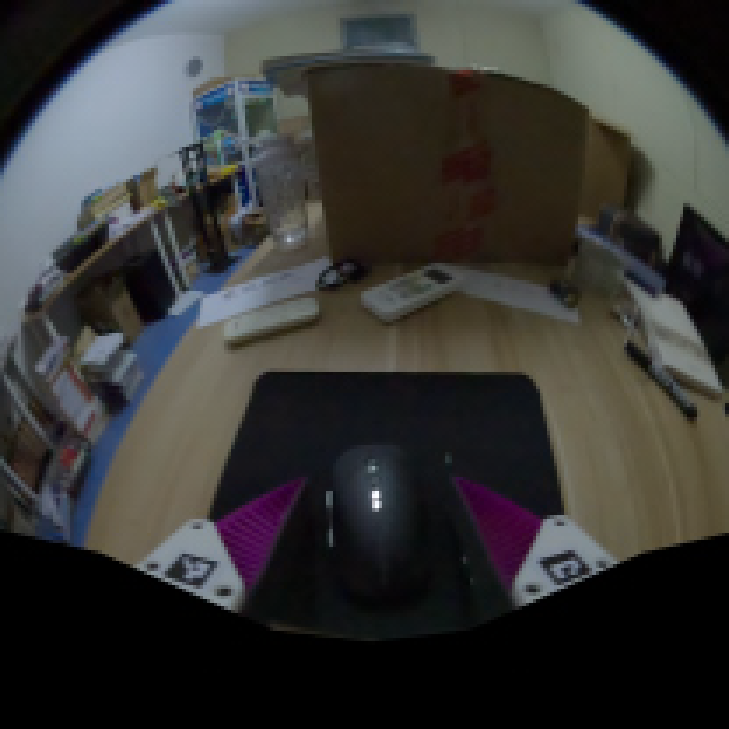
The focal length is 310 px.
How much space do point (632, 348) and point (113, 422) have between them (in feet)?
6.064

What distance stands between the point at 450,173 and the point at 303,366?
0.307 metres

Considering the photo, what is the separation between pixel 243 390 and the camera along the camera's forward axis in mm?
284

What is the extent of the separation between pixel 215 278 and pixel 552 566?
2.466m

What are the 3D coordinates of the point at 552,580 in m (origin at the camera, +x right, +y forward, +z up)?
(0.056, 0.060, -0.065)

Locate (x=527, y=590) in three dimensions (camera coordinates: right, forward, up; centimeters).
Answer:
(4.7, 6.0, -6.6)

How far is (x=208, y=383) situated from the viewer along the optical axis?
295 mm

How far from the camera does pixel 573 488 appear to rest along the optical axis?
0.179 metres

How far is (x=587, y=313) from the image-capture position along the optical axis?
329mm

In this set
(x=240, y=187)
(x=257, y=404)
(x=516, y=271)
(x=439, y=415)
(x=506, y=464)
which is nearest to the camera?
(x=506, y=464)

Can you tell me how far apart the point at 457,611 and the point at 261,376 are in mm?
257

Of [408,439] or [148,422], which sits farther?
[148,422]

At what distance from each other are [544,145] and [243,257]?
8.106ft

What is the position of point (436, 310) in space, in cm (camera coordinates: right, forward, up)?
(8.4, 35.1, 6.4)

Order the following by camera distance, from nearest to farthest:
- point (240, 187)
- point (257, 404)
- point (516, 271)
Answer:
point (257, 404), point (516, 271), point (240, 187)

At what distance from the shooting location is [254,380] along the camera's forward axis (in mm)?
293

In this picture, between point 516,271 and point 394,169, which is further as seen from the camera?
point 516,271

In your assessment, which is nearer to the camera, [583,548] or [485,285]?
[583,548]

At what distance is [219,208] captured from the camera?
2320 mm

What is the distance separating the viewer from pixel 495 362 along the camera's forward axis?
0.923ft

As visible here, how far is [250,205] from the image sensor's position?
8.822ft

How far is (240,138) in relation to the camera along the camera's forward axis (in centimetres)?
227.9

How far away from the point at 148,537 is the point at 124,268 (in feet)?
6.907
